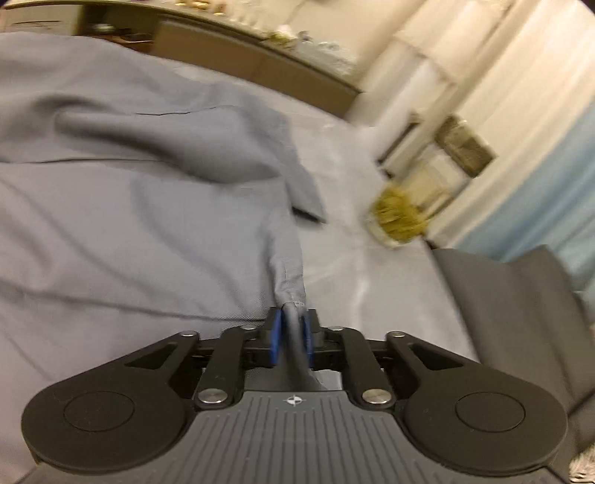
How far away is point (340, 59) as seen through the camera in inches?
53.18

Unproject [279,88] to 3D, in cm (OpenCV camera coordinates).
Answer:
(-6.9, -81.6, 124.1)

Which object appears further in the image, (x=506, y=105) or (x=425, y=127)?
(x=425, y=127)

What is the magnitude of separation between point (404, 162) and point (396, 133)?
0.188 meters

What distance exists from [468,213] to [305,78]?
106.4 cm

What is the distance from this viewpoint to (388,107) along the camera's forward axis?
132.3cm

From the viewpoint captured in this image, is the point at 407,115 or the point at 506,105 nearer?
the point at 506,105

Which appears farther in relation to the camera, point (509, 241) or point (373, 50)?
point (373, 50)

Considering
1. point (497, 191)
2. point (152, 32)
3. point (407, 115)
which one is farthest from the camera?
point (407, 115)

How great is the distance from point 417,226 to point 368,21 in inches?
67.68

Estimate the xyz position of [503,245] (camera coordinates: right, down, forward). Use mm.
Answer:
(1039, -30, 1099)

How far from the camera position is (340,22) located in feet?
4.032

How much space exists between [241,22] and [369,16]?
773 mm

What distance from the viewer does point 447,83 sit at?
3.909ft

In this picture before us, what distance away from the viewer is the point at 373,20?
47.80 inches

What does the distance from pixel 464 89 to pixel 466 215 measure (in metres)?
0.723

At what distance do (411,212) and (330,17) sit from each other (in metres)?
1.640

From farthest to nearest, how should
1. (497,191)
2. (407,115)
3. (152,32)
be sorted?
(407,115) → (497,191) → (152,32)

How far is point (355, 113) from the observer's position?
1423mm

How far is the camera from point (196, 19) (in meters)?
0.899

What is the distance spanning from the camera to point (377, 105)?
1.345 meters

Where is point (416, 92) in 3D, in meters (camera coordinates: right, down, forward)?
(0.673, -0.861, 1.245)

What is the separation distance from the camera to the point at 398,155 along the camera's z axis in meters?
1.552
